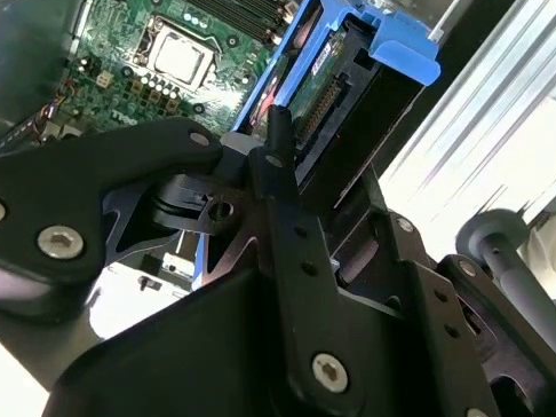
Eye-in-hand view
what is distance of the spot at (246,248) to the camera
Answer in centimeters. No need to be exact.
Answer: It's roughly 10 cm from the lens.
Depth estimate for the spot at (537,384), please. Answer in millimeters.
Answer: 95 mm or so.
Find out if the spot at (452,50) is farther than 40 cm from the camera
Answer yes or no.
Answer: no
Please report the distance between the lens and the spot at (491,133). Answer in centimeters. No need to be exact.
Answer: Estimated at 46 cm.
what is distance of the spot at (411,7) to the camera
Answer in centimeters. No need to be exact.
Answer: Roughly 38 cm from the viewpoint.
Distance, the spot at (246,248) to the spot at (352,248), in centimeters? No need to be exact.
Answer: Somewhere around 5 cm.
